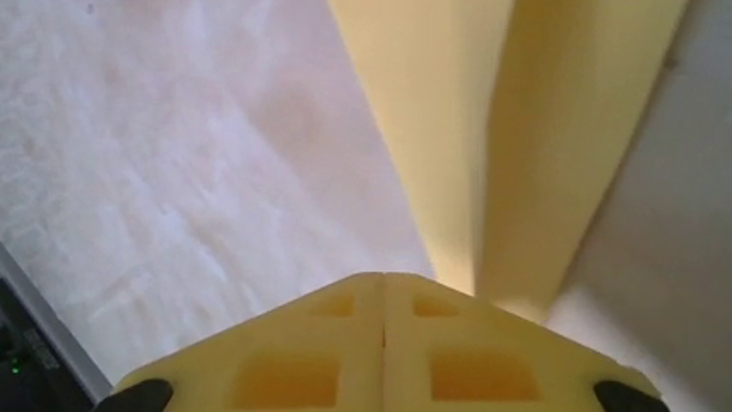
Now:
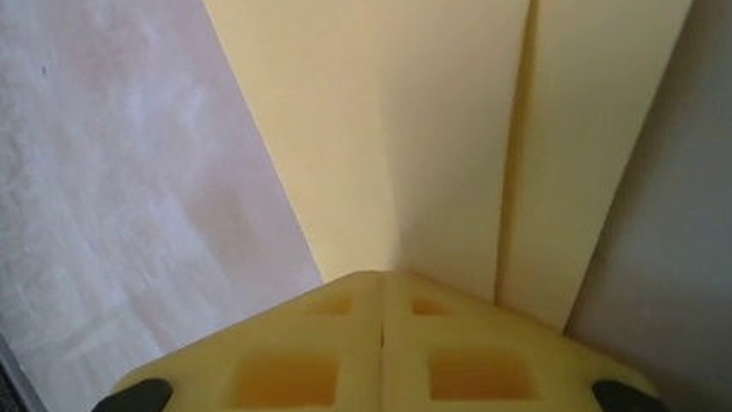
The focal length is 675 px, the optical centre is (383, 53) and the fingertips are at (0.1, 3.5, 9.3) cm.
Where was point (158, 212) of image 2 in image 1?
[218, 124]
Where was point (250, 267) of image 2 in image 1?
[320, 159]
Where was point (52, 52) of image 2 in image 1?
out of view
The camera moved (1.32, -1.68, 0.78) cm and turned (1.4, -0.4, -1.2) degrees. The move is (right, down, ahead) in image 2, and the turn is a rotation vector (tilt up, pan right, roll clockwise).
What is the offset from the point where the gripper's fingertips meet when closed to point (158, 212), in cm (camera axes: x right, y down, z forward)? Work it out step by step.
Match in image 1: (218, 124)
Lens distortion: small
Corrected for the turn = (218, 124) rotated by (-1.4, 0.4, 1.2) degrees = (221, 137)
Disparity in y = 137 - 212 = -75 px
Pixels from centre = 137 - 53 = 84 px
Depth = (focal length * move down - pixels from centre * move ahead) / disparity = (675 * (-1.68) - 84 * 0.78) / (-75) = (-1134 - 65.52) / (-75) = -1199.52 / (-75) = 16.0 cm
Right of the camera = (x - centre x) * depth / focal length = (158 - 383) * 16.0 / 675 = -5.3 cm
Down from the camera = (y - centre y) * depth / focal length = (212 - 53) * 16.0 / 675 = 3.8 cm
Offset = (right, down, depth) - fingertips = (-5.3, 3.8, 16.0) - (0.1, 3.5, 9.3) = (-5.4, 0.3, 6.7) cm
Between the fingers? no
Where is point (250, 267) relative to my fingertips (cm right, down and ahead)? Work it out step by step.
Match in image 1: (320, 159)
Lens distortion: small
Corrected for the turn = (320, 159) rotated by (-1.4, 0.4, 1.2) degrees = (322, 175)
Disparity in y = 175 - 267 = -92 px
Pixels from centre = 175 - 53 = 122 px
Depth = (focal length * move down - pixels from centre * move ahead) / disparity = (675 * (-1.68) - 122 * 0.78) / (-92) = (-1134 - 95.16) / (-92) = -1229.16 / (-92) = 13.4 cm
Right of the camera = (x - centre x) * depth / focal length = (250 - 383) * 13.4 / 675 = -2.6 cm
Down from the camera = (y - centre y) * depth / focal length = (267 - 53) * 13.4 / 675 = 4.2 cm
Offset = (right, down, depth) - fingertips = (-2.6, 4.2, 13.4) - (0.1, 3.5, 9.3) = (-2.7, 0.7, 4.1) cm
Between the fingers? no
